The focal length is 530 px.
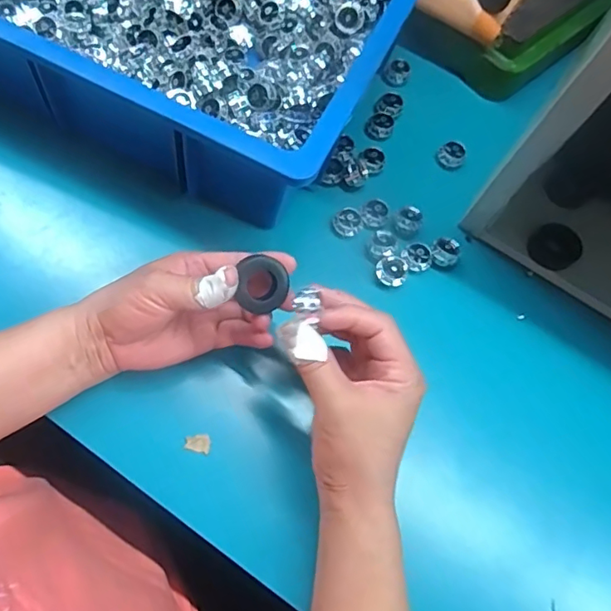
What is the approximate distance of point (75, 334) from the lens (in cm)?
33.9

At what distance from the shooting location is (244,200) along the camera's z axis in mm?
457

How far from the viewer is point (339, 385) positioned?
1.038ft

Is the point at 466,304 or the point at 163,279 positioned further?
the point at 466,304

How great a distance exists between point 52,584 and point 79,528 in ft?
0.357

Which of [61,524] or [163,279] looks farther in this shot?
[61,524]

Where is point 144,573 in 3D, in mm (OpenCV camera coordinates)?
(-134, 219, 422)

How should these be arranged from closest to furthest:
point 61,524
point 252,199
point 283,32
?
1. point 61,524
2. point 252,199
3. point 283,32

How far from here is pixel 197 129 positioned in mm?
358

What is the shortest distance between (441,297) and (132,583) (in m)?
0.334

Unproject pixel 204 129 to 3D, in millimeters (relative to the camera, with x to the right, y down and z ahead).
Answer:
(-71, -121, 359)

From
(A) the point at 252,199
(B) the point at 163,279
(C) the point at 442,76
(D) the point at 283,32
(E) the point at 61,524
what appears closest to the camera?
(B) the point at 163,279

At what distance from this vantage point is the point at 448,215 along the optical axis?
0.502 meters

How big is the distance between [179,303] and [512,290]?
0.965ft

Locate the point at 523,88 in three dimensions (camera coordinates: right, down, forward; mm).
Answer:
(213, -219, 572)

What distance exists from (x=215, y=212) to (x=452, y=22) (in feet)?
0.953

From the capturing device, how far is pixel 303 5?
0.503 metres

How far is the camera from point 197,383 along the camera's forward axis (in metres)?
0.401

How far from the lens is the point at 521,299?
0.482 meters

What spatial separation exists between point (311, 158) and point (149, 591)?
0.347 meters

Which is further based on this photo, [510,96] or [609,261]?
[510,96]

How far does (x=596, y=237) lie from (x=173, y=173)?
378mm

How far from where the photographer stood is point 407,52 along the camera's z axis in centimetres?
55.4
